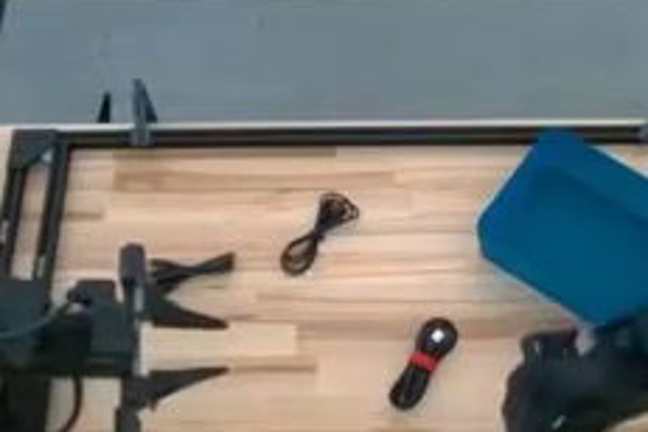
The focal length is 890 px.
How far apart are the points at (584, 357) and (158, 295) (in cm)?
37.7
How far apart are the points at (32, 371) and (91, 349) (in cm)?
8.4
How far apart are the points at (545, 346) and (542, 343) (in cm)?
0.4
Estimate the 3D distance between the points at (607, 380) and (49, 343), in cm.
47.1
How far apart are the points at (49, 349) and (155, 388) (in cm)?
9.6
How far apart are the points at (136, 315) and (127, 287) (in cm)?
2.7
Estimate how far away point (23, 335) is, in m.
0.701
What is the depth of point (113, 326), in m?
0.727
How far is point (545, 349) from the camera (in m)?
0.879
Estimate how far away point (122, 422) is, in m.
0.755
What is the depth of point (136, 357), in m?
0.799
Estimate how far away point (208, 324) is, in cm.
82.0
